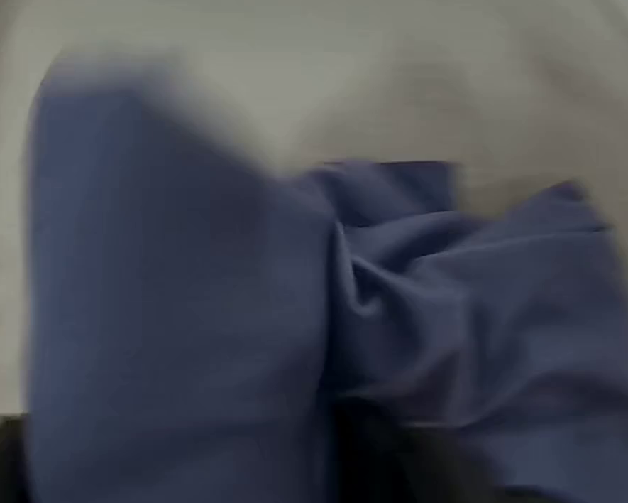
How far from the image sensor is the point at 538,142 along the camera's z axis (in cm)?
17.8

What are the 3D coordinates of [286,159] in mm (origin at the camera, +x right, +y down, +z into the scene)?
(-12, -44, 191)

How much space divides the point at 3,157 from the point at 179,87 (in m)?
0.143

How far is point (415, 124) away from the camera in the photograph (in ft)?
0.614

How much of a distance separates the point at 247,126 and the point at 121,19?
14.4cm

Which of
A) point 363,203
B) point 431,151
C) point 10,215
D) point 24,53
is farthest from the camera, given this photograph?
point 24,53

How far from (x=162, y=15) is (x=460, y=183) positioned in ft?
0.695

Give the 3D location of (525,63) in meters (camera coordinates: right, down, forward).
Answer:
(0.120, -0.096, 0.188)

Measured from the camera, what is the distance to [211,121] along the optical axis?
0.201m

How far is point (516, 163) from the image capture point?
0.177 meters

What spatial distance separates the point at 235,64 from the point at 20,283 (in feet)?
0.601

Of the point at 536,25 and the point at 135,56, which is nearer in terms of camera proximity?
the point at 536,25

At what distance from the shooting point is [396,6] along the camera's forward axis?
20.5 centimetres

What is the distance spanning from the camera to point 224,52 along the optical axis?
0.691 ft

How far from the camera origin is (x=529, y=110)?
0.599ft

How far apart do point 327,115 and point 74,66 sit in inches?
7.10

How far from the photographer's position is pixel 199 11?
221mm

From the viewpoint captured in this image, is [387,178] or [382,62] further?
[382,62]

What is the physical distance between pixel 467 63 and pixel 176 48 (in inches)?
6.64

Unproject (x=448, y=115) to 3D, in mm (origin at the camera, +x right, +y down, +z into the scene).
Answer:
(68, -64, 187)

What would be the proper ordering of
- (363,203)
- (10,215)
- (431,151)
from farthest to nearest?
(10,215) > (431,151) > (363,203)

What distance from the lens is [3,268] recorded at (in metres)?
0.199

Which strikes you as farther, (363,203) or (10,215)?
(10,215)
